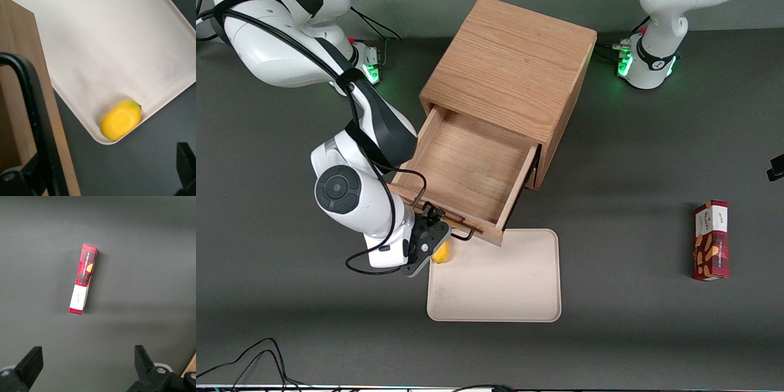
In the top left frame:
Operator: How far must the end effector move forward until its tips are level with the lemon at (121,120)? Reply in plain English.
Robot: Estimated 18.4 cm.
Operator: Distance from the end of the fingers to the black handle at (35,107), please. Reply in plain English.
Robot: I estimate 7.0 cm.
